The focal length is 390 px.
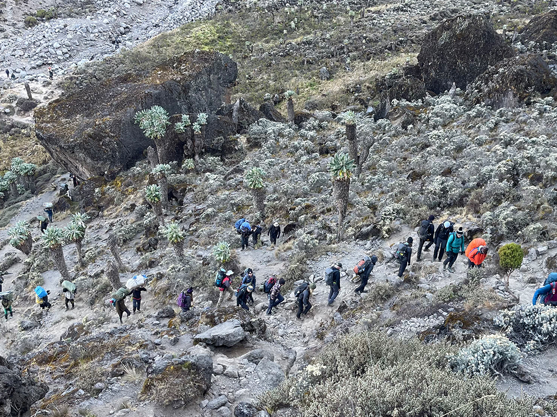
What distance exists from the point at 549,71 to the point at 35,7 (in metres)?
91.9

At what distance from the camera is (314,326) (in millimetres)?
12813

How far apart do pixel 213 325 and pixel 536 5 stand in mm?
58500

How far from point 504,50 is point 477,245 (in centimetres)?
2753

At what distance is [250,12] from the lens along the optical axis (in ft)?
234

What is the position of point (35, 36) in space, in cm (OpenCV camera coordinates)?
(-4372, -3101, 6983)

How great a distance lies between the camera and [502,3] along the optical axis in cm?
5337

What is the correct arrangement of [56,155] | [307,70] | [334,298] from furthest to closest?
[307,70], [56,155], [334,298]

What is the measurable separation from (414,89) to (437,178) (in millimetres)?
17072

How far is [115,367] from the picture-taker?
9541mm

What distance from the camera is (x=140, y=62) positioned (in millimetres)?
60946

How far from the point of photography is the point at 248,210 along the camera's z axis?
25419mm

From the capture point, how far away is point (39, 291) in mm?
19622

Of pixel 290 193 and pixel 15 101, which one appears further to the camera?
pixel 15 101

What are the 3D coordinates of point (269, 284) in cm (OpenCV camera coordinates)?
(-35, 285, 1453)

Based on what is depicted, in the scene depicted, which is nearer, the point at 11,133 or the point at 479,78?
the point at 479,78

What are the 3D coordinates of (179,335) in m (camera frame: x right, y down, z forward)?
(-3.01, 3.90, 11.85)

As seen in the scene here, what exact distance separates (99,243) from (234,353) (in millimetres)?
20275

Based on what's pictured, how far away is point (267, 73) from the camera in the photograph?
5188 cm

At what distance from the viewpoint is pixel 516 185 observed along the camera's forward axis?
56.2 ft

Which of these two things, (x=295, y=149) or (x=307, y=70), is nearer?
(x=295, y=149)

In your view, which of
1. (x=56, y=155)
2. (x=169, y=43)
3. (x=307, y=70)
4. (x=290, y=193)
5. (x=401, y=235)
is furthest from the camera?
(x=169, y=43)

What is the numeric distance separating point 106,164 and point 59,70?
135 ft
